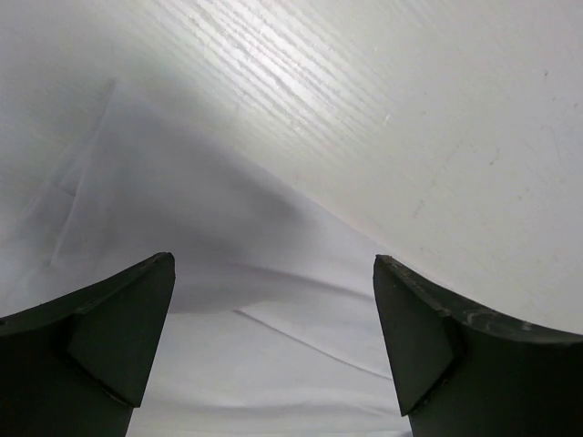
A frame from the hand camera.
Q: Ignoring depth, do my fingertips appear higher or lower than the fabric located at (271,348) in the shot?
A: Higher.
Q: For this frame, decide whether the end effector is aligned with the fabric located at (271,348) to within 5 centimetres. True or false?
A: False.
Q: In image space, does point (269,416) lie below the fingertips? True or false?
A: True.
